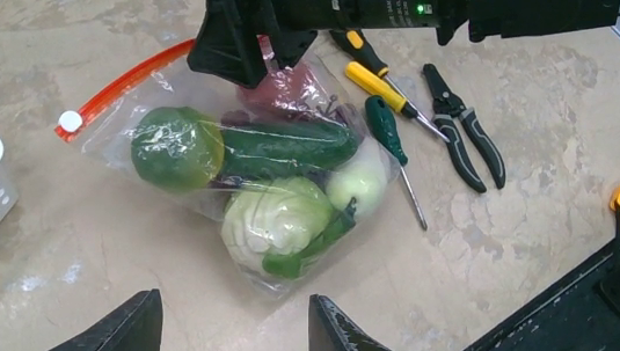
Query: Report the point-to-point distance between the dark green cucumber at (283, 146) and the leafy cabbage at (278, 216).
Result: 5.7 centimeters.
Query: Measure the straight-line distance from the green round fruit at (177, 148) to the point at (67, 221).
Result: 16.4 centimeters.
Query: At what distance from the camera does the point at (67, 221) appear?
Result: 45.2 centimeters.
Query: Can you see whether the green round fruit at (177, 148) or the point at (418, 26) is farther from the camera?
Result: The green round fruit at (177, 148).
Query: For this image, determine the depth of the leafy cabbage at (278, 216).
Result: 40.4 centimeters.
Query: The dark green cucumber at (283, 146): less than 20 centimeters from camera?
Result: No.
